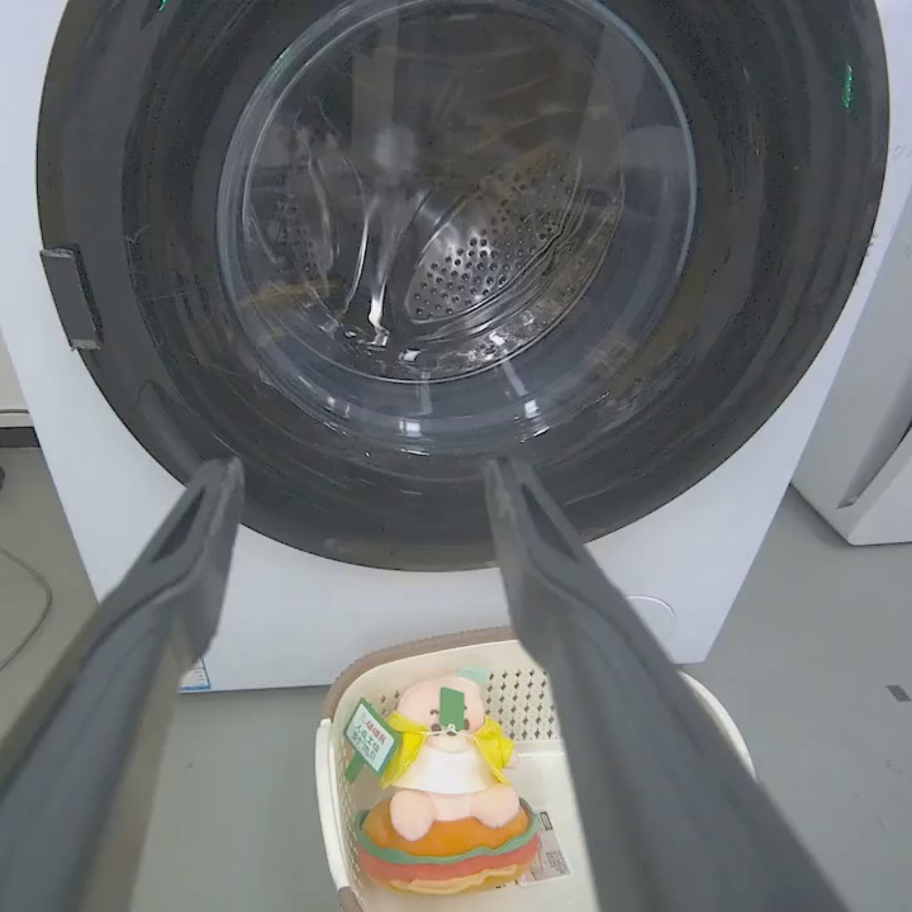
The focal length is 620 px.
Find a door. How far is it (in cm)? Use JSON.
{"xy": [750, 253], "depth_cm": 37.0}
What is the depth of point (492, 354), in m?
0.475
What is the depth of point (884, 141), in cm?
31.9
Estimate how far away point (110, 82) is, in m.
0.314
